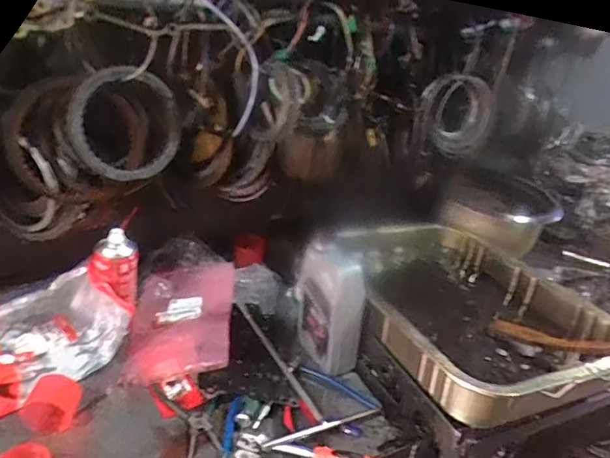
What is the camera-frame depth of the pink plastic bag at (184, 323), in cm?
93.1
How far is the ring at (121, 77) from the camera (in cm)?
85.0
